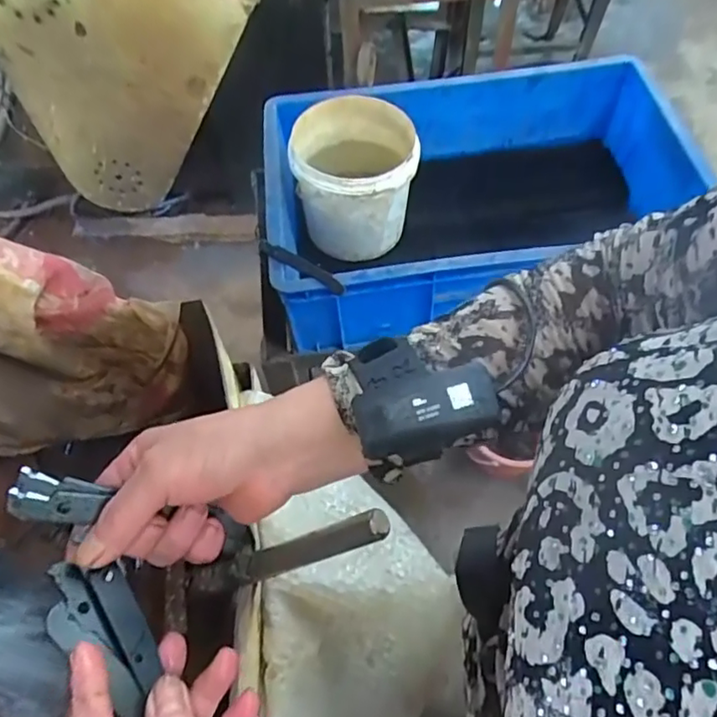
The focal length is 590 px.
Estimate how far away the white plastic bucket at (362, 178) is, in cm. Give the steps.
Opposite edges: (353, 94), (353, 262)
Physical size ≈ 22.2 cm
Size in pixels = 262 − 94 = 168 px
Depth = focal length × physical size ÷ size in pixels = 590 × 22.2 ÷ 168 = 78.0 cm
